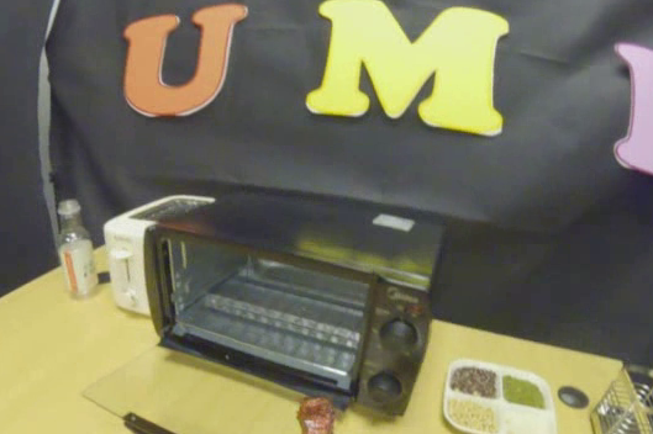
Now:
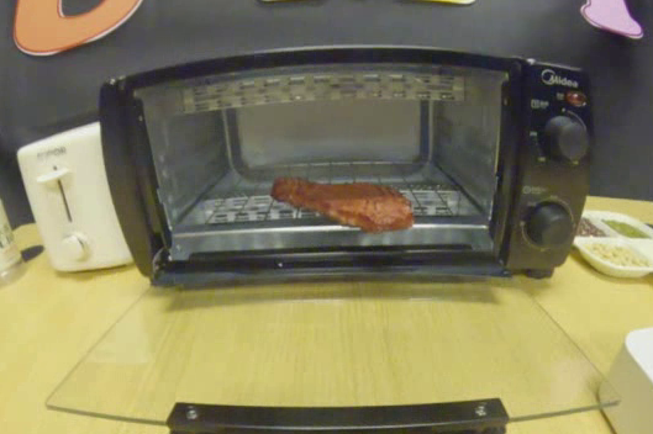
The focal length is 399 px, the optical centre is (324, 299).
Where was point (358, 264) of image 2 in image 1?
[271, 371]
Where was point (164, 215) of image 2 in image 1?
[174, 307]
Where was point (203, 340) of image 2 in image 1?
[168, 386]
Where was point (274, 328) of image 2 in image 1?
[205, 392]
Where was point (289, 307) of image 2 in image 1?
[221, 382]
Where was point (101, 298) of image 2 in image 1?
[138, 334]
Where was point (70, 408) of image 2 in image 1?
[92, 398]
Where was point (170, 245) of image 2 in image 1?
[174, 324]
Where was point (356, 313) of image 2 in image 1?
[250, 398]
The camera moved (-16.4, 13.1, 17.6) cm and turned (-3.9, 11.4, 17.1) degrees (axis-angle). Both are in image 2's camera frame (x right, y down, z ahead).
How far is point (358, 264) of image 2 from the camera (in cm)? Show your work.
Same point in image 1: (271, 371)
Lens distortion: too large to triangulate
Depth by eye ≈ 29.0 cm
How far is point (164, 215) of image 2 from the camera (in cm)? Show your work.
Same point in image 1: (174, 307)
Lens distortion: too large to triangulate
Depth by eye ≈ 28.3 cm
